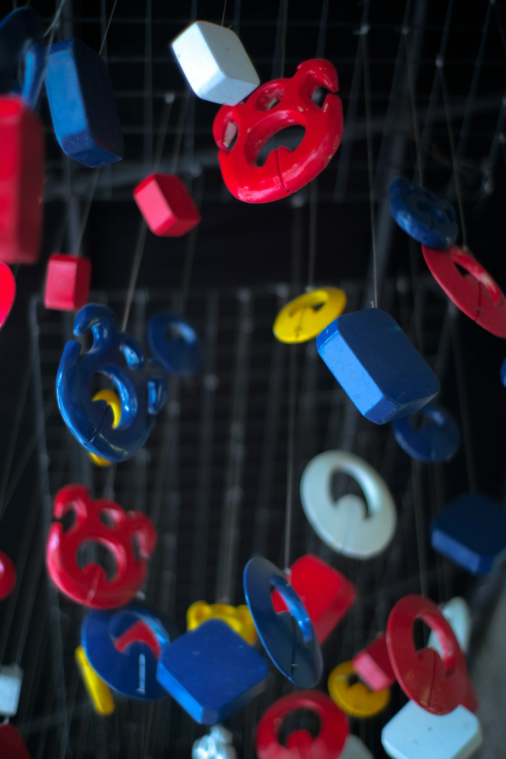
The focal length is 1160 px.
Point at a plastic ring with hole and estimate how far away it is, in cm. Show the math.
Location: (281, 625)
Opposite edges: (252, 559), (311, 687)
Span in pixels = √((311 − 252)² + (687 − 559)²) = 141 px
Actual span ≈ 9.6 cm
Distance from the camera = focal length × actual span ÷ span in pixels = 1160 × 9.6 ÷ 141 = 79.0 cm
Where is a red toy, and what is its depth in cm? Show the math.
Location: (268, 124)
Opposite edges: (229, 189), (335, 71)
Span in pixels = √((335 − 229)² + (189 − 71)²) = 159 px
Actual span ≈ 10.2 cm
Distance from the camera = focal length × actual span ÷ span in pixels = 1160 × 10.2 ÷ 159 = 74.4 cm
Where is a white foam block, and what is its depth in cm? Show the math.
Location: (215, 63)
Opposite edges: (185, 29), (245, 96)
Span in pixels = √((245 − 185)² + (96 − 29)²) = 90 px
Actual span ≈ 5.7 cm
Distance from the camera = focal length × actual span ÷ span in pixels = 1160 × 5.7 ÷ 90 = 73.5 cm
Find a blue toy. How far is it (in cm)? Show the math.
Location: (126, 380)
Opposite edges: (92, 303), (121, 461)
Span in pixels = √((121 − 92)² + (461 − 303)²) = 161 px
Actual span ≈ 11.1 cm
Distance from the camera = focal length × actual span ÷ span in pixels = 1160 × 11.1 ÷ 161 = 80.0 cm
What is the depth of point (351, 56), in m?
1.06
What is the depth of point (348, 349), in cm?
71.8
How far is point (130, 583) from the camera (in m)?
0.87
